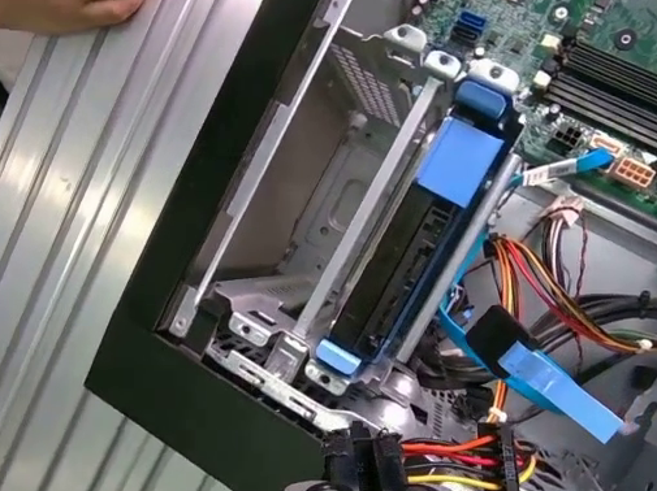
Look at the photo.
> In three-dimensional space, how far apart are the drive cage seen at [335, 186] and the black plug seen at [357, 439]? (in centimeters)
22.5 centimeters or so.
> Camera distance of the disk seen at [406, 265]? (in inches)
Maybe 7.6 inches.
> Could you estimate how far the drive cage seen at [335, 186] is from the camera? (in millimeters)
Roughly 354 millimeters.
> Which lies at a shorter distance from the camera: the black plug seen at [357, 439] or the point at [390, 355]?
Pretty sure it's the black plug seen at [357, 439].
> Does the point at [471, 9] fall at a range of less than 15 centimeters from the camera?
nope
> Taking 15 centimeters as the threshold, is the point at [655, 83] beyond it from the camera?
yep
